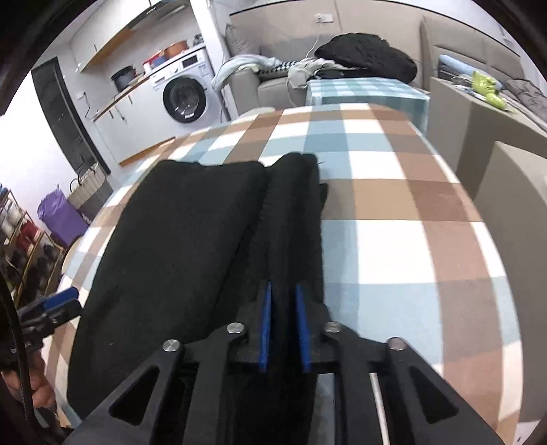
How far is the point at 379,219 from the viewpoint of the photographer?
18.0 cm

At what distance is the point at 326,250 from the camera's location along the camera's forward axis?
0.561ft

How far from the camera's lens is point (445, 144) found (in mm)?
550

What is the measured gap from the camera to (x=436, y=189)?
0.19m

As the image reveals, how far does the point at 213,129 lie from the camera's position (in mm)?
454

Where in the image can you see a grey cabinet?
(479, 113)

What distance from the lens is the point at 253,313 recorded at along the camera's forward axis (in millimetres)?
89

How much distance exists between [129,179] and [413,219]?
56.0 cm

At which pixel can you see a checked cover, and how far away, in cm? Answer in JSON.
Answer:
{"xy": [366, 91], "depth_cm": 80.6}

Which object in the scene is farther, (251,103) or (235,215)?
(251,103)

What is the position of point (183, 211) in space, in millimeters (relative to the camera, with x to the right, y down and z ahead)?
(-96, -24, 189)

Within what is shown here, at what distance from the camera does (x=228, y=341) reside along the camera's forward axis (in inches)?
2.70

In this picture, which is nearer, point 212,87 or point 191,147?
point 191,147

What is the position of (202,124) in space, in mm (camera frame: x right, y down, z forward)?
(-809, -1155, 1840)

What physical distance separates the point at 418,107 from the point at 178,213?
110.6cm

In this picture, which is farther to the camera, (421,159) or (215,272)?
(421,159)

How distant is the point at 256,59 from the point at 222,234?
182.8cm

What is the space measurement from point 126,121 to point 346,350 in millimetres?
2835

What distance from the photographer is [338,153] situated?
0.26 meters
